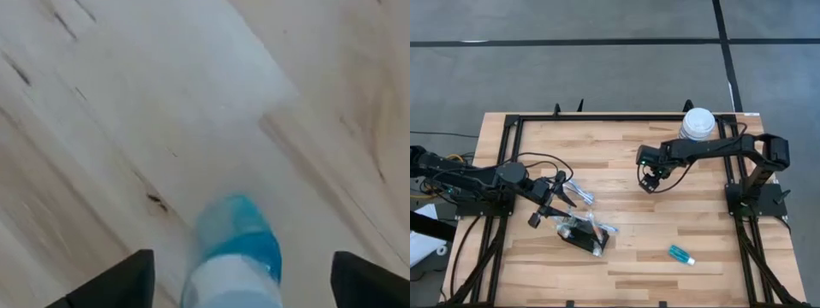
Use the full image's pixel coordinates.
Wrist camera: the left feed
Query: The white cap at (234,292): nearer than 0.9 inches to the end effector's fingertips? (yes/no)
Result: no
